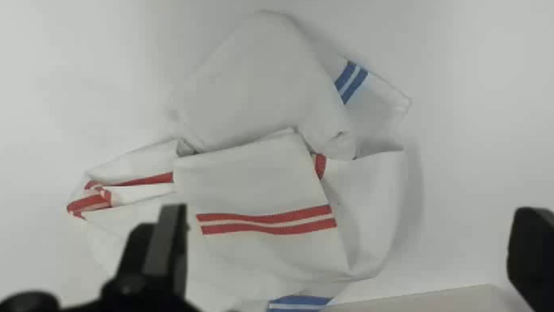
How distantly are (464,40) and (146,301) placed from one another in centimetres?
54.8

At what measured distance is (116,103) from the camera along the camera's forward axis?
1.935 ft

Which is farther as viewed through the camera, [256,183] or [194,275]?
[194,275]

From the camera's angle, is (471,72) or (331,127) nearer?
(331,127)

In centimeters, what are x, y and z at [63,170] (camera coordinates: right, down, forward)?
(-23.1, 1.6, 62.2)

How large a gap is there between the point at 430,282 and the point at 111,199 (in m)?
0.406

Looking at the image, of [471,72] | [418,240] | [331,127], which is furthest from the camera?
[418,240]

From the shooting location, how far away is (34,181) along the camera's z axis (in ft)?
2.055

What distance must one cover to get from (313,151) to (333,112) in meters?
0.043

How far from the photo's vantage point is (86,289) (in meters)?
0.705

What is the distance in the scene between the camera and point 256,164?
54.5 centimetres

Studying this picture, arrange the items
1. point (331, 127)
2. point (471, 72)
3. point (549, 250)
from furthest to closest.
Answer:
point (471, 72)
point (331, 127)
point (549, 250)

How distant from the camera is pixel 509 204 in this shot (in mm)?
698

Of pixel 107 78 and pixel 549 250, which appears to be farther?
pixel 107 78

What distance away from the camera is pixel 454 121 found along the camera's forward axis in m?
0.638

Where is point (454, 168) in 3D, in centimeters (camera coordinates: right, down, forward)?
(19.5, 1.3, 66.6)

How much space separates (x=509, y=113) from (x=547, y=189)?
11.5 centimetres

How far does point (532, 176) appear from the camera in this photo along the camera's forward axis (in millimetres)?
682

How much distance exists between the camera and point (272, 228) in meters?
0.562

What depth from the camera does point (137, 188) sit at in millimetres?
583

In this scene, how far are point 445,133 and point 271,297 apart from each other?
0.835 feet

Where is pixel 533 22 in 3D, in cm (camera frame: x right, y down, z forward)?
(24.9, -13.0, 59.5)

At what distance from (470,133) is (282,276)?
0.828 feet
